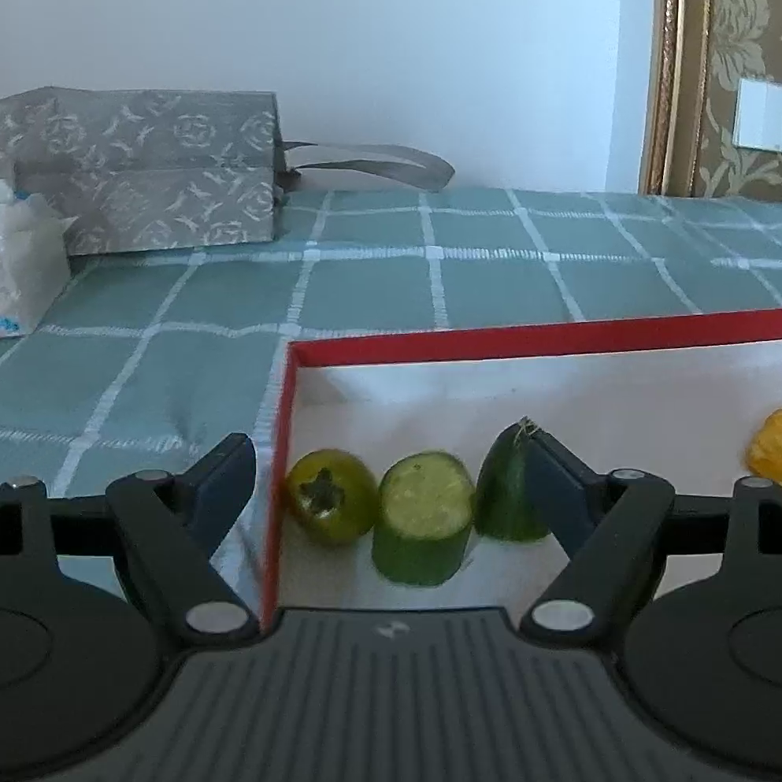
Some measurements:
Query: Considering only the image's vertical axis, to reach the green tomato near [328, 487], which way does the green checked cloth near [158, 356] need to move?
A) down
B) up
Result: A)
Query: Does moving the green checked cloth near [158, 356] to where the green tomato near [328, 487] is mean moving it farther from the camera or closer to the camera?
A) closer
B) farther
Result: A)
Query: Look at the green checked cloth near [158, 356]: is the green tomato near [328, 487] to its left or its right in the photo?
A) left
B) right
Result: B)
